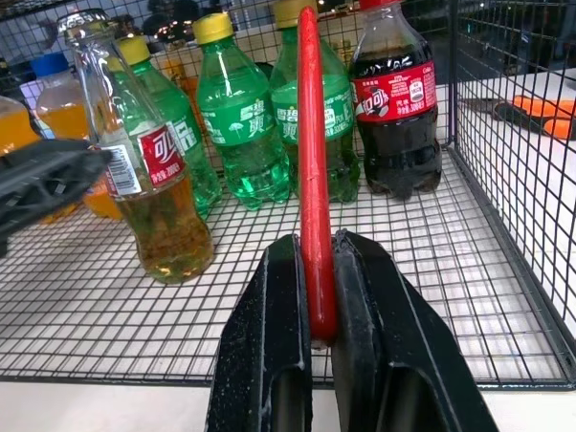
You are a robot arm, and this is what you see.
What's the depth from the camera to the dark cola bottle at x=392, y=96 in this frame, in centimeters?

Looks like 27.6cm.

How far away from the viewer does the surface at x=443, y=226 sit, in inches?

Depth: 10.9in.

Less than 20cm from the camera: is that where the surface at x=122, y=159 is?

no

